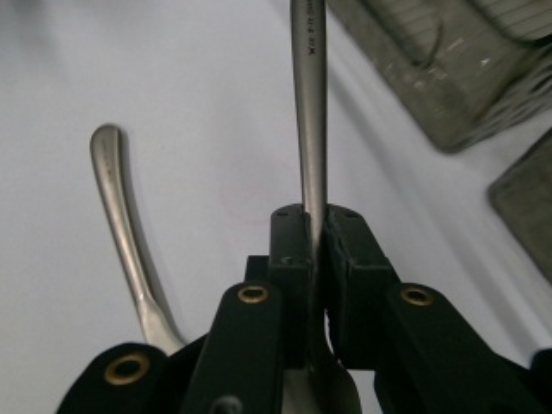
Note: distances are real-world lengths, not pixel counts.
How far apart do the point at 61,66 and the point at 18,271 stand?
0.441 feet

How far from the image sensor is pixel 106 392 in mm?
51

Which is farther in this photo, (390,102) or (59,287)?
(390,102)

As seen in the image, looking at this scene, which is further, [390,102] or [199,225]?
[390,102]

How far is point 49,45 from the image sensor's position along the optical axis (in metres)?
0.247

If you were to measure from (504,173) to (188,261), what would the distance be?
0.514ft

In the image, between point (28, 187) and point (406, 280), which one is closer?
point (406, 280)

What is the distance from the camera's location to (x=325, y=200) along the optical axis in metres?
0.104

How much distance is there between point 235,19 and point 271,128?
90 millimetres

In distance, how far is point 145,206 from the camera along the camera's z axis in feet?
0.646

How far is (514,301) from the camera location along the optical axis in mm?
170

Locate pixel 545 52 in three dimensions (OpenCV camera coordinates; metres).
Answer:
(0.102, -0.059, 0.141)

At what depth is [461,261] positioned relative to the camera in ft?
0.583

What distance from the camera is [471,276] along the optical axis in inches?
6.87

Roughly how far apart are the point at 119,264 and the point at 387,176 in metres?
0.143

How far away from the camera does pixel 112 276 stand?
0.183m

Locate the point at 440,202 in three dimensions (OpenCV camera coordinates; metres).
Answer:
(0.084, -0.002, 0.190)

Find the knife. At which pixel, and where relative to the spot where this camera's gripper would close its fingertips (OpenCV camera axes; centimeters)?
[116, 225], offset (-9.0, 0.3, 7.8)
